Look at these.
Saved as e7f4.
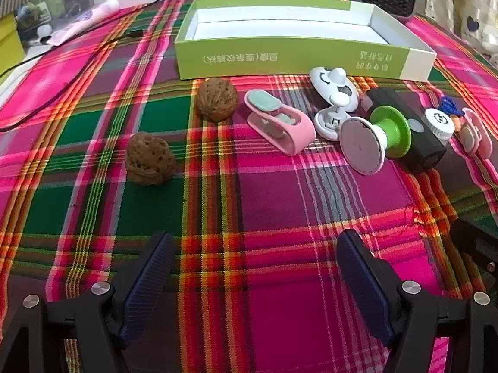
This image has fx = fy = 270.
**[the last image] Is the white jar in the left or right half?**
right

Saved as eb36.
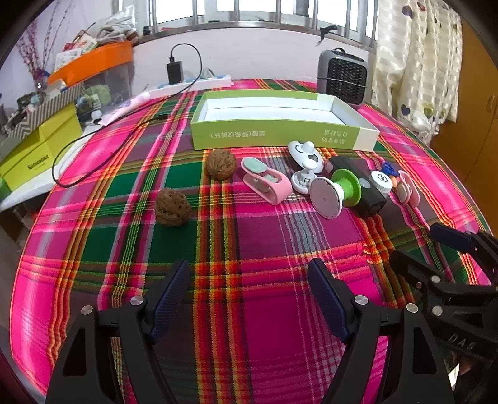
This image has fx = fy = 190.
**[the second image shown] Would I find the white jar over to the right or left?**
right

